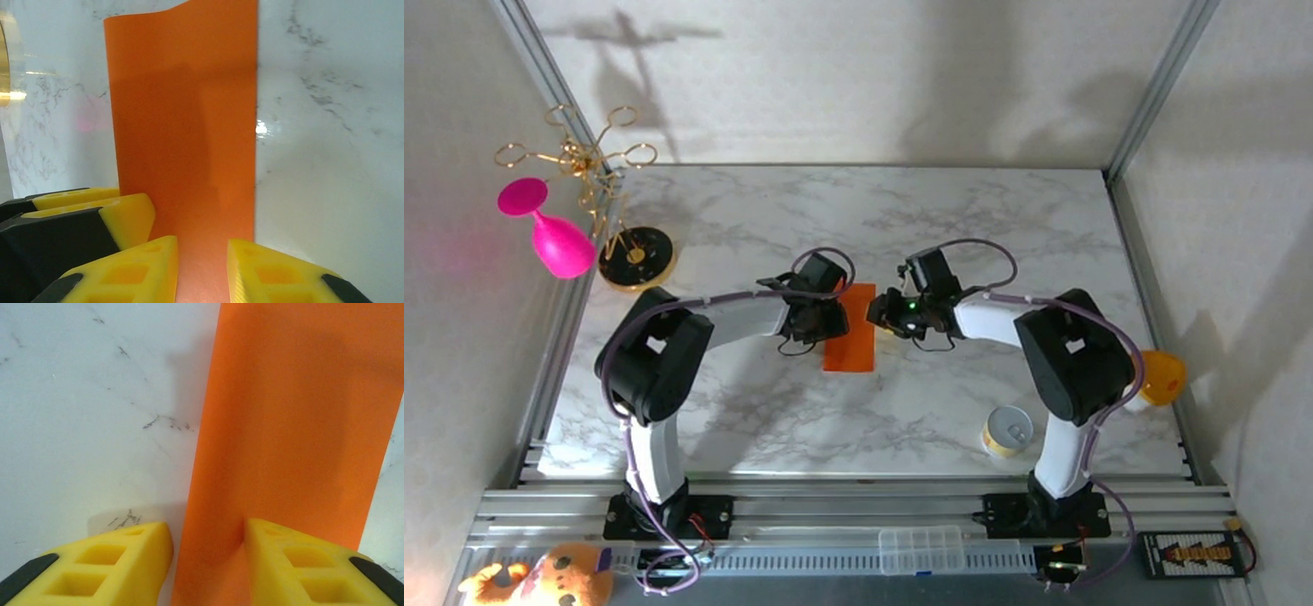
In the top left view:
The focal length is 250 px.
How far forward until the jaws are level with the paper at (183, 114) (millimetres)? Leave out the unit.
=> 53
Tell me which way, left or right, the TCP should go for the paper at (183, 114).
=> left
